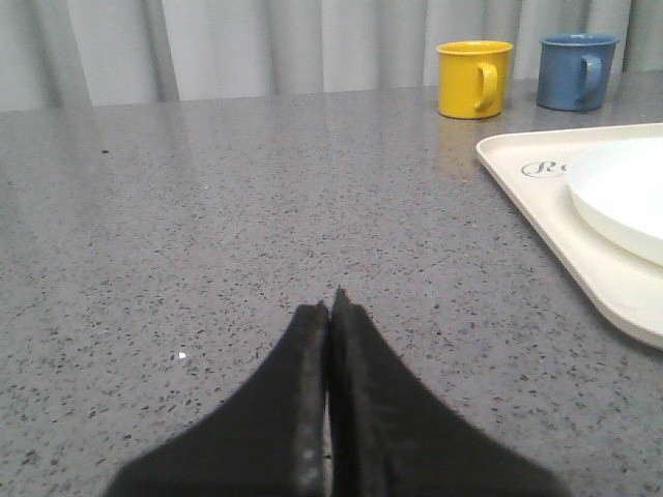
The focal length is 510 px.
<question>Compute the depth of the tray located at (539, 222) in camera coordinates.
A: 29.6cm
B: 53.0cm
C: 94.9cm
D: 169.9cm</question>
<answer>A</answer>
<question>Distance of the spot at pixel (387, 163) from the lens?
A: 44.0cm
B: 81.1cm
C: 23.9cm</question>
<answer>A</answer>
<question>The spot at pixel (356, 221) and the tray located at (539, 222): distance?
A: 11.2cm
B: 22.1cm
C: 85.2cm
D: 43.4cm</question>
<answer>A</answer>
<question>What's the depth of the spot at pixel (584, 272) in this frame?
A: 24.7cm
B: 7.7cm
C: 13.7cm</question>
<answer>A</answer>
